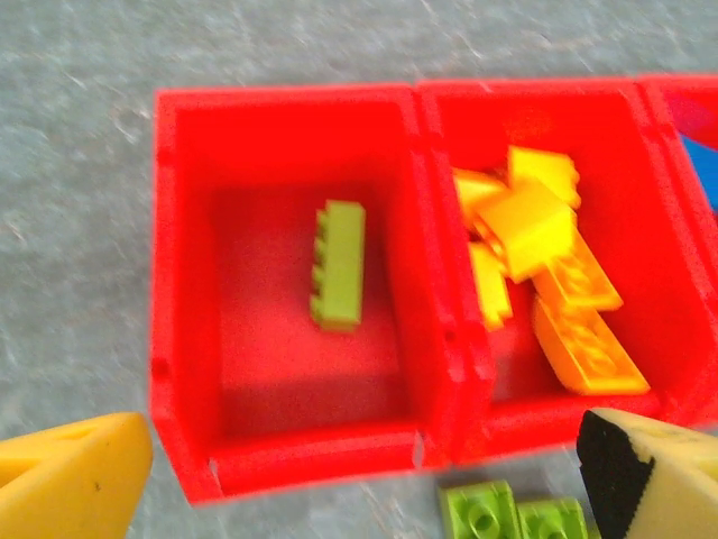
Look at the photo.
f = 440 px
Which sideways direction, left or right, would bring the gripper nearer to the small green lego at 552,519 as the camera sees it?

Right.

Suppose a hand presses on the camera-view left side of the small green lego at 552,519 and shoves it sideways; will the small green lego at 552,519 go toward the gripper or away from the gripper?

Away from the gripper.

